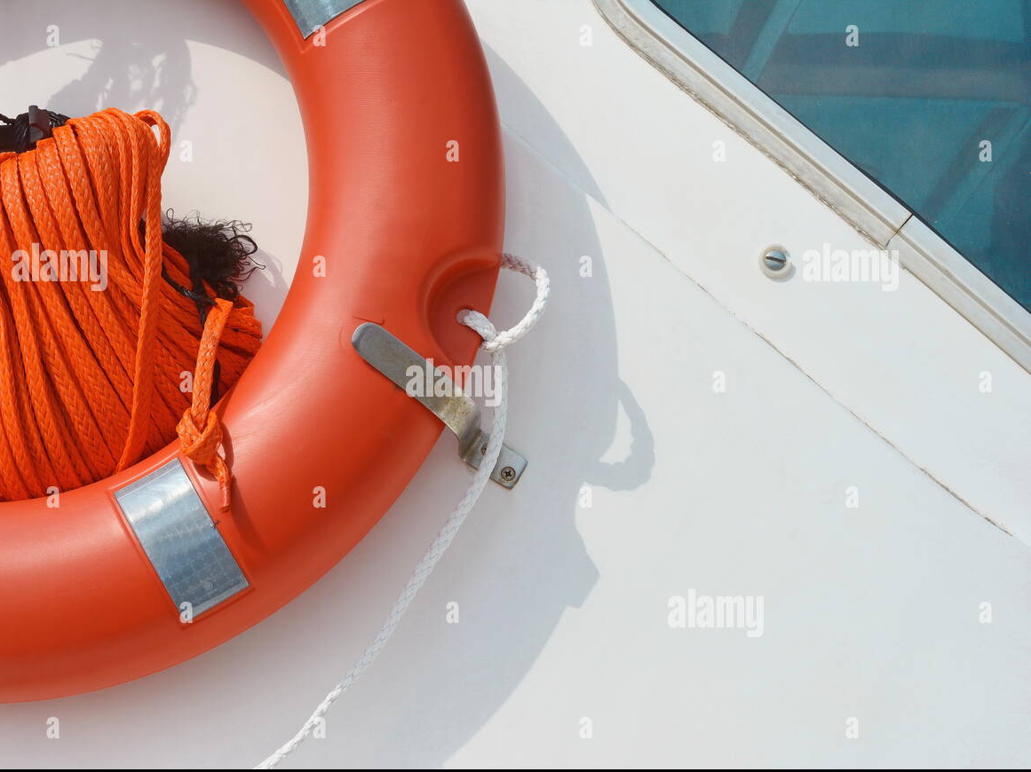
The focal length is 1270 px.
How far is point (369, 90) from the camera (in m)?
0.87
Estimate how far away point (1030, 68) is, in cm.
96.5
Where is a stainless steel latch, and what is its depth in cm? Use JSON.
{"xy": [439, 399], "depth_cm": 86.2}
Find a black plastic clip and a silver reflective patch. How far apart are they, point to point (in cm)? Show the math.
Black plastic clip: pixel (4, 133), depth ~ 90.3 cm
Silver reflective patch: pixel (180, 539), depth ~ 84.5 cm
Gap across the image ~ 31.6 cm
Depth gap = 90.3 - 84.5 = 5.8 cm
Straight-line distance = sqrt(gap across the image**2 + depth gap**2) = sqrt(31.6**2 + 5.8**2) = 32.1 cm
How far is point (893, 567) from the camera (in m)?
0.95
